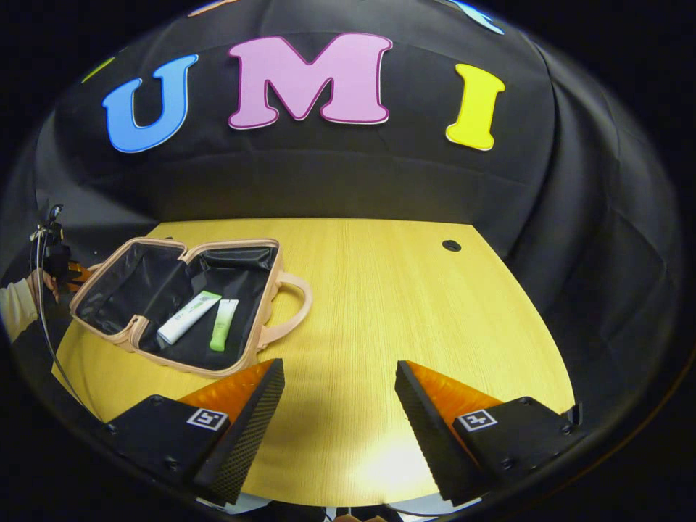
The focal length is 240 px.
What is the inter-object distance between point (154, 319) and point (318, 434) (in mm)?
347

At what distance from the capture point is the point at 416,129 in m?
0.462

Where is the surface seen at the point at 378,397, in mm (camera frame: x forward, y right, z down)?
(270, 46, 215)

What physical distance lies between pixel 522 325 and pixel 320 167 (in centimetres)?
62.6

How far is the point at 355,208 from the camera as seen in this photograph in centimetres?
64.4

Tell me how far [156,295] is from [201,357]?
0.156 metres

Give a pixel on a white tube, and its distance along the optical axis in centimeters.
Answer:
[188, 317], 33.8 centimeters

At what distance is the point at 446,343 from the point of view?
0.354 metres

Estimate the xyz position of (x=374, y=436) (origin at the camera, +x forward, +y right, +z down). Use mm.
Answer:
(218, 39, 256)

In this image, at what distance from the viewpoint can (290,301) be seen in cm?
42.2

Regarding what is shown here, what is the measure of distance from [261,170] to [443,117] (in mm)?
484

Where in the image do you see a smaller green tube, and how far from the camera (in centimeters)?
[223,324], 35.3 centimeters

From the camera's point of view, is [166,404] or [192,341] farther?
[192,341]

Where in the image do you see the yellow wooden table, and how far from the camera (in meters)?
(413, 312), 0.414 meters

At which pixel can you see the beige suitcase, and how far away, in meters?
(235,243), 0.455 meters

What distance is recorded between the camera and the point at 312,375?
0.295 meters

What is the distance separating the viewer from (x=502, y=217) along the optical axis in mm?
679

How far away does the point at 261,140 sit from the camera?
1.482ft

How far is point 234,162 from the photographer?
1.595 ft

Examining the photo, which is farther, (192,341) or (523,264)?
(523,264)

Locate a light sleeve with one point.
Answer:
(17, 304)
